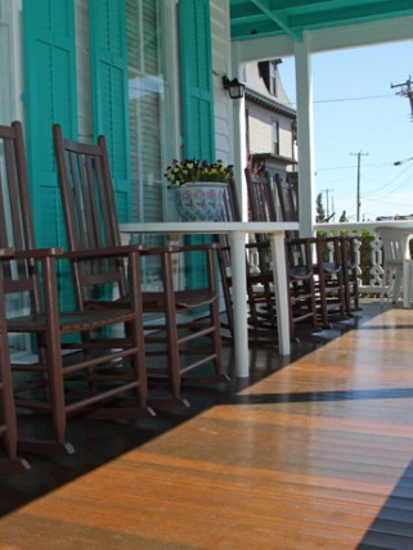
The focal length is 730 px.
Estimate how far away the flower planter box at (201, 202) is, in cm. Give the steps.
Edges: (176, 201), (227, 201)
Real size ~ 27.9 cm
Size in pixels = 227 - 176 = 51 px
Depth = focal length * real size / size in pixels = 730 * 27.9 / 51 = 399.4 cm
